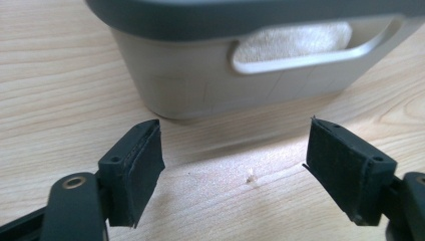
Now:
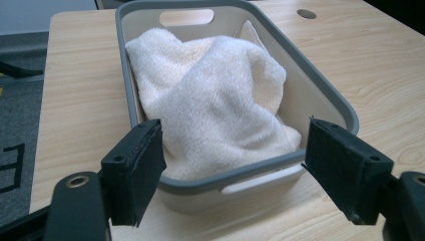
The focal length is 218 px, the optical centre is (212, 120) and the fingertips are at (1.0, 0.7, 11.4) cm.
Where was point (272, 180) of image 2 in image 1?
[318, 64]
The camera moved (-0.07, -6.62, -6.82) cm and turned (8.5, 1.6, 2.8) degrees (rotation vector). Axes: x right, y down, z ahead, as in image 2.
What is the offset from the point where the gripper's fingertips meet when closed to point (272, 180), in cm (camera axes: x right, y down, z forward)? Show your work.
Same point in image 1: (318, 64)
Lens distortion: small
With the camera's turn undone = (318, 64) rotated by (-8.5, -1.6, -2.8) degrees = (306, 93)
Disparity in y = 93 - 180 = -87 px
Pixels from centre = 93 - 120 = -27 px
Depth = (focal length × move down - pixels from centre × move ahead) / disparity = (218 × (-6.62) - (-27) × (-6.82)) / (-87) = (-1443.16 - 184.14) / (-87) = -1627.3 / (-87) = 18.7 cm
Right of the camera = (x - centre x) × depth / focal length = (272 - 212) × 18.7 / 218 = 5.1 cm
Down from the camera = (y - centre y) × depth / focal length = (180 - 120) × 18.7 / 218 = 5.1 cm
Offset = (right, down, depth) - fingertips = (5.1, 5.1, 18.7) - (1.0, 0.7, 11.4) = (4.1, 4.4, 7.3) cm
If I closed now, would that point be between the fingertips? no
